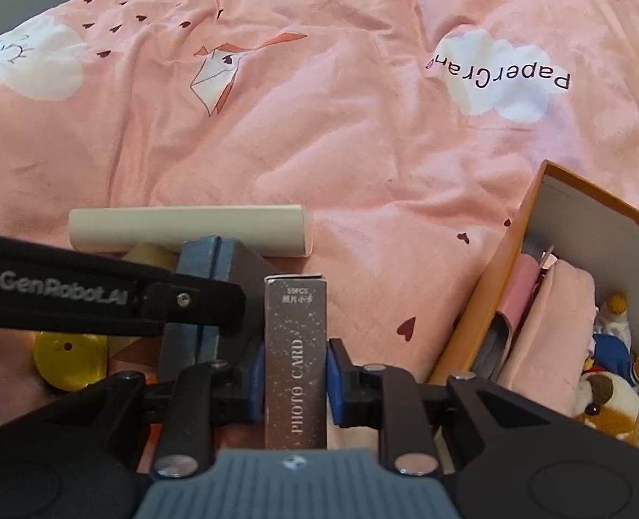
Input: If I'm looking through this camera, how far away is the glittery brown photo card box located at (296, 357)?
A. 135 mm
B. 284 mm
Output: A
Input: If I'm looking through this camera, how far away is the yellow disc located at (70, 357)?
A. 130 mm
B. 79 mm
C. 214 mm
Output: C
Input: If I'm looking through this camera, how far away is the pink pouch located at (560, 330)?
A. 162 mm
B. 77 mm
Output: A
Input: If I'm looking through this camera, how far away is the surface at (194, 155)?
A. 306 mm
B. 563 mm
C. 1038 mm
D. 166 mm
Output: A
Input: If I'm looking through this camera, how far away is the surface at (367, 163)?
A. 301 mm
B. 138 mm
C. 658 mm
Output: A
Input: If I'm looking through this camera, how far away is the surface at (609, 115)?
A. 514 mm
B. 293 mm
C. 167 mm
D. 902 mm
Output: B
